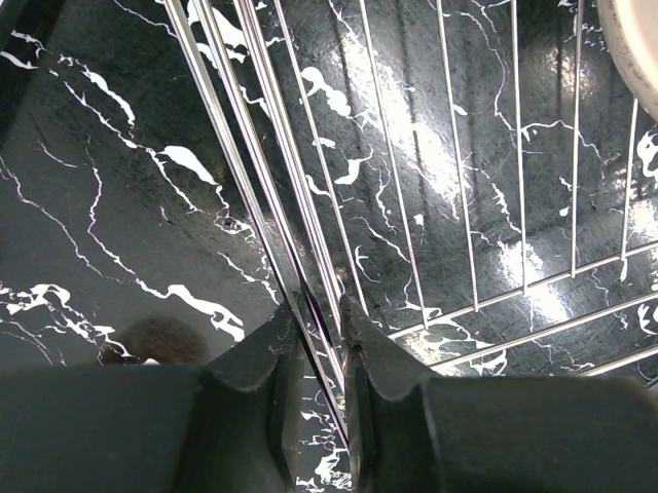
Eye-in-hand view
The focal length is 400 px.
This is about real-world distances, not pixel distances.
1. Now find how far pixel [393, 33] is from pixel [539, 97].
About 84 mm
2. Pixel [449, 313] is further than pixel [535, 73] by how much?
About 56 mm
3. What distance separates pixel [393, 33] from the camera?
About 178 mm
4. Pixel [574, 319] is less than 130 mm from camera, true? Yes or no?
No
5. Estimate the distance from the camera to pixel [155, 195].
About 191 mm
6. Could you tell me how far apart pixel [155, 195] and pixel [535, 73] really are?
About 195 mm
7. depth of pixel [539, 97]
About 202 mm
